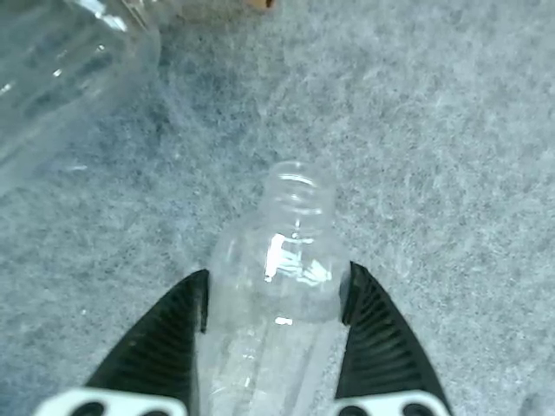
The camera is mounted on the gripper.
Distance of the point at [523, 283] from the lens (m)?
Approximately 0.195 metres

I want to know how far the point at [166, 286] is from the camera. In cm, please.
Approximately 16.3 centimetres

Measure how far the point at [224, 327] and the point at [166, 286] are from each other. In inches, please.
Approximately 1.3 inches

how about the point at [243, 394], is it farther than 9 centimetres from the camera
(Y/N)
Y

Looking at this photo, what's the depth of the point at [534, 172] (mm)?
Approximately 188 millimetres

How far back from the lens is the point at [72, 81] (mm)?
Approximately 147 millimetres

